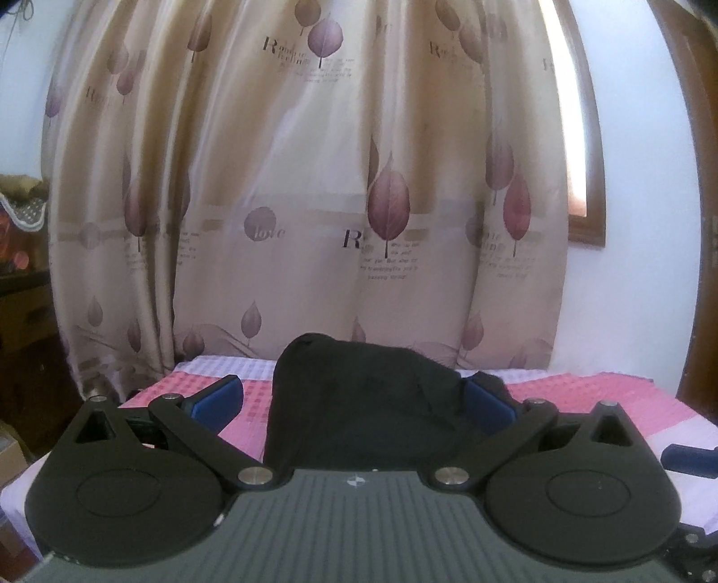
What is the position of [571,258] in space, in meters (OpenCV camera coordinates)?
(0.520, -0.096, 0.673)

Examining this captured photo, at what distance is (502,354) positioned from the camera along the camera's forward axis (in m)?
0.68

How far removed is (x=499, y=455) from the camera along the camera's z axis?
6.5 cm

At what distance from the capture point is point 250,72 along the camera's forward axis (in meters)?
0.59

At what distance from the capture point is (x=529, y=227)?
23.58 inches

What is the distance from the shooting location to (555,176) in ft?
1.76

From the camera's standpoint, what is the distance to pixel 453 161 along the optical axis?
0.64 meters

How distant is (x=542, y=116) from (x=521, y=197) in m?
0.18

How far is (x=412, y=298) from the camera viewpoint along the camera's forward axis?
719 mm

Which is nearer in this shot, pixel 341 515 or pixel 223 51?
pixel 341 515

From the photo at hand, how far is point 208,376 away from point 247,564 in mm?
673

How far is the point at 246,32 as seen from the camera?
1.853ft

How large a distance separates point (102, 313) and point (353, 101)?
926mm

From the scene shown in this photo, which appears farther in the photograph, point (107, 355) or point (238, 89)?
point (107, 355)

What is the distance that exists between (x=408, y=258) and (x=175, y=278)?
54.3cm

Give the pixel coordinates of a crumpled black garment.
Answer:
[359, 399]

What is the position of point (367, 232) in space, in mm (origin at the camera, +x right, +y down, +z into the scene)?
(25, -135, 669)

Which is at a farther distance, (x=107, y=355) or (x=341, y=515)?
(x=107, y=355)
